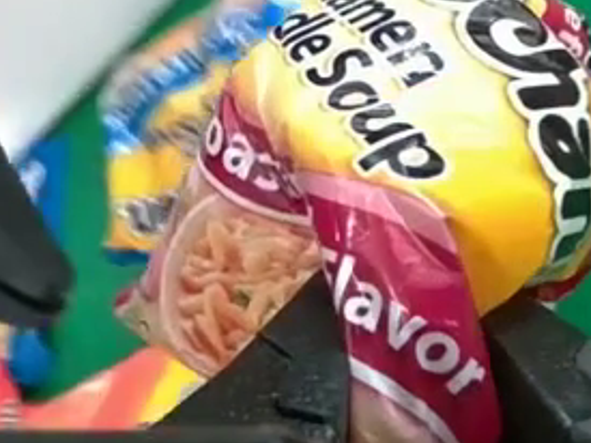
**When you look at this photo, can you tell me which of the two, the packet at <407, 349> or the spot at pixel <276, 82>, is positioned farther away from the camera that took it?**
spot at pixel <276, 82>

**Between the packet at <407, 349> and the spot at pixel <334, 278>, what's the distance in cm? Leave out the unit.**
1.1

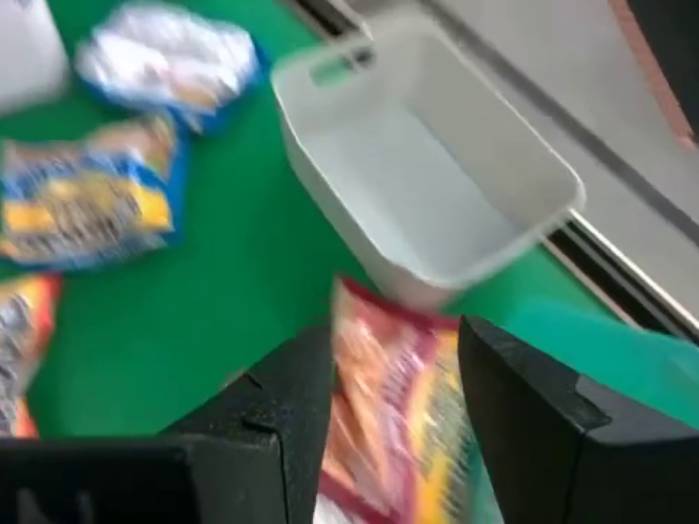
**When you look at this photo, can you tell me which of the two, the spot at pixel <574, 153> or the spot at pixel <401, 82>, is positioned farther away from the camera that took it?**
spot at pixel <574, 153>

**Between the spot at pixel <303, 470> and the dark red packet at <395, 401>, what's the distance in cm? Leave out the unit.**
20.0

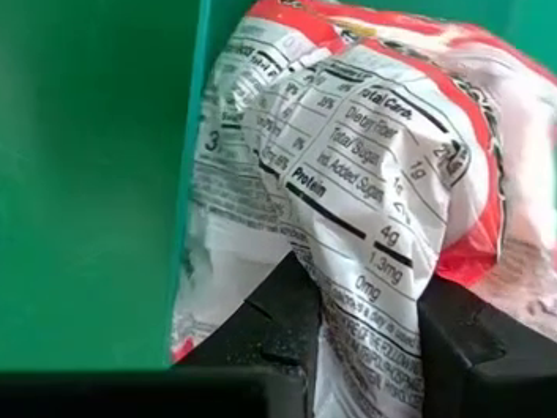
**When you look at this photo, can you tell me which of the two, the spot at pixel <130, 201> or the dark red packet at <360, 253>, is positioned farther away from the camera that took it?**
spot at pixel <130, 201>

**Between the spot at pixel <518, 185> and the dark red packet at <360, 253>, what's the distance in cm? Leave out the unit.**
4.7

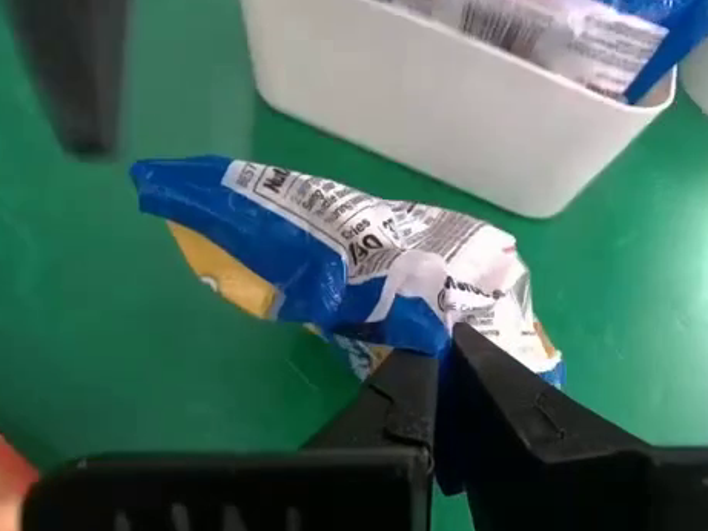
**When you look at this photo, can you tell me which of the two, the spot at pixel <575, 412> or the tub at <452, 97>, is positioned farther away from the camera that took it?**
tub at <452, 97>

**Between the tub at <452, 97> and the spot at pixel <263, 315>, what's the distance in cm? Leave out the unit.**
13.2

